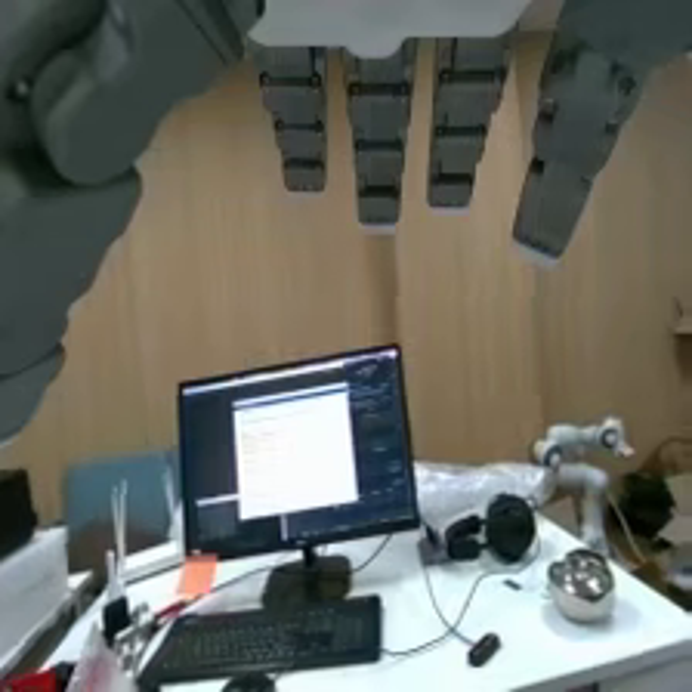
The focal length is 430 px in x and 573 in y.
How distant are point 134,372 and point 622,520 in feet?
10.288

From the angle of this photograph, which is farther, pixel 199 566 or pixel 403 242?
pixel 403 242

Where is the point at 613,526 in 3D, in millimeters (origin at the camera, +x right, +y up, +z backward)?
(1754, -919, -2804)

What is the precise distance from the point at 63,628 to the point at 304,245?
1983 millimetres

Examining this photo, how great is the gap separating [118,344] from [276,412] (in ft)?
6.592

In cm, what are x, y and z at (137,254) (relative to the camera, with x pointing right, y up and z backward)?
(-132.3, 41.9, -261.5)

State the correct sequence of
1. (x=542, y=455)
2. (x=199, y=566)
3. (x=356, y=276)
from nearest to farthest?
(x=199, y=566) → (x=542, y=455) → (x=356, y=276)

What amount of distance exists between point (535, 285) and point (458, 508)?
7.201 feet

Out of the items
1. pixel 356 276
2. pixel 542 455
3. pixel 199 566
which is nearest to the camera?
pixel 199 566

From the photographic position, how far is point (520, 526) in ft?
3.155

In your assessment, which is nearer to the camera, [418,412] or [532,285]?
[418,412]

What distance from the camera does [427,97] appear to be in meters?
2.672

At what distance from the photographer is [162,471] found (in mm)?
2392

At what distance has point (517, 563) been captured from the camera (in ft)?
3.091

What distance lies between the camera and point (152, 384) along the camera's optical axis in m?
2.598

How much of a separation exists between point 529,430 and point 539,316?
642 millimetres

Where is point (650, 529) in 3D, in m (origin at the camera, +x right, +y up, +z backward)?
(1.864, -0.870, -2.611)

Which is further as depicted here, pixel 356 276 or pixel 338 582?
pixel 356 276

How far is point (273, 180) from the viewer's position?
8.929ft

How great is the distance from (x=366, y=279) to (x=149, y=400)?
4.804 feet

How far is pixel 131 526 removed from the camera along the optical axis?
92.06 inches

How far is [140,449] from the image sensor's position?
101.24 inches

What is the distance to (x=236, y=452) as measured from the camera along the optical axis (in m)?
1.000
